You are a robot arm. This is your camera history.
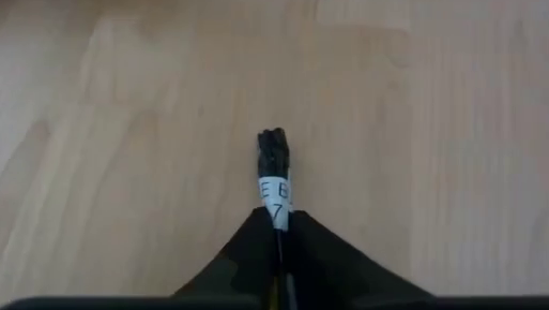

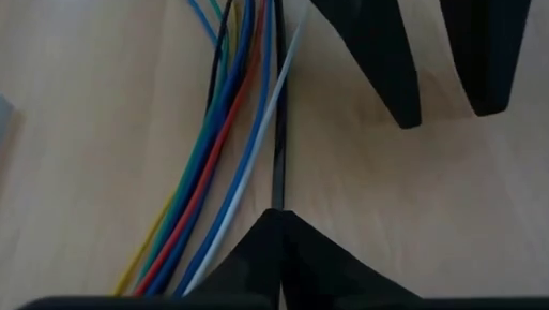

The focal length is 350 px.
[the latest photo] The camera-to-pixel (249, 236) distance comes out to eight centimetres.
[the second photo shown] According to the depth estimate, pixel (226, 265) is seven centimetres from the camera.
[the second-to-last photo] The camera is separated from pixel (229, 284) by six centimetres.
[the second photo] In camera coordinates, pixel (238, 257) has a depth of seven centimetres.
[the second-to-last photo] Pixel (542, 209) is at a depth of ten centimetres.
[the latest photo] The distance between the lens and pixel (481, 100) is eleven centimetres.
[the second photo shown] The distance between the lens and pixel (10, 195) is twelve centimetres.
